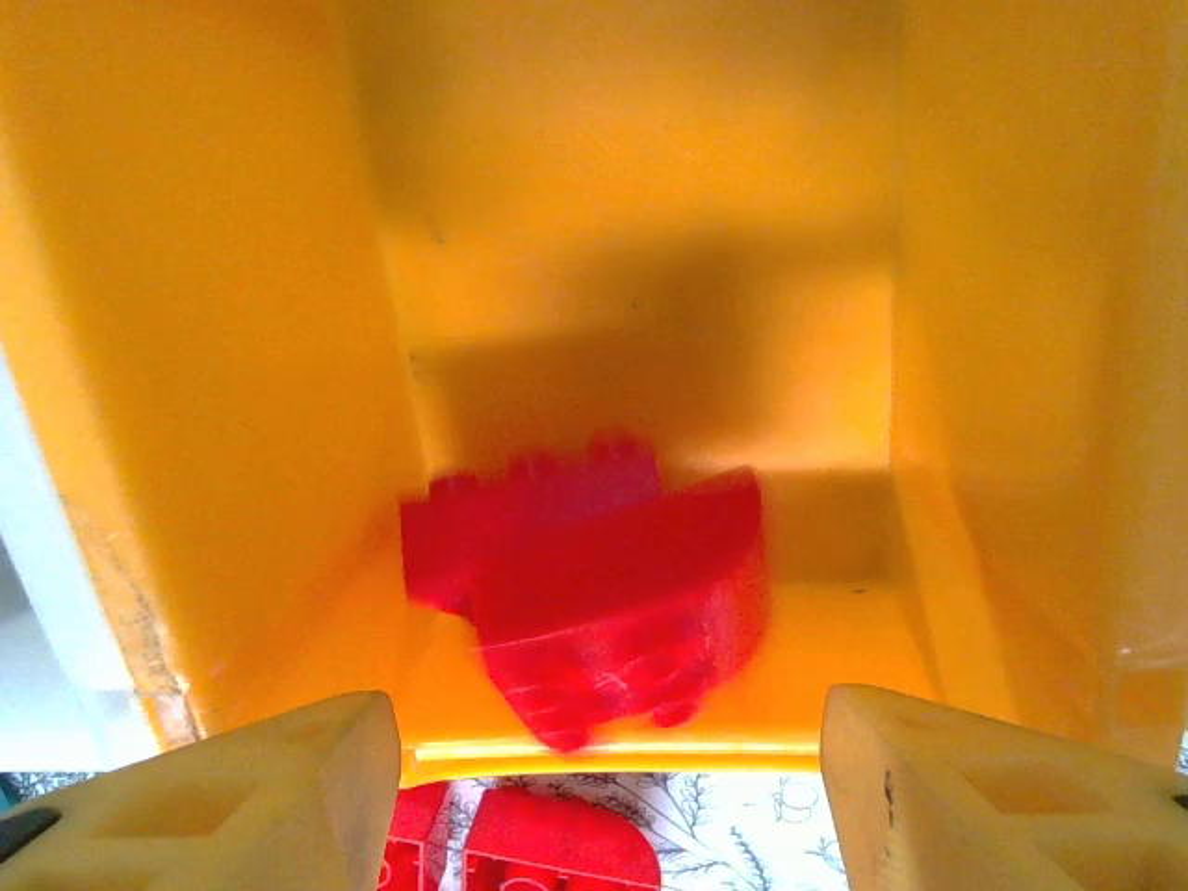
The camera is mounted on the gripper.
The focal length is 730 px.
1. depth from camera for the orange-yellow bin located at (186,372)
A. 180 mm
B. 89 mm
B.
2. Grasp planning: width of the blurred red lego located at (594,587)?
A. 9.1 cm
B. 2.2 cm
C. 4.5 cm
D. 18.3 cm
C.
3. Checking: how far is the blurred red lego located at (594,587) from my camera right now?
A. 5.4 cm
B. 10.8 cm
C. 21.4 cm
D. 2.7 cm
B.
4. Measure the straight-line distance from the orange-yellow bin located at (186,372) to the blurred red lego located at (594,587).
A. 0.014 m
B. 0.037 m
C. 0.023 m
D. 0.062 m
D.
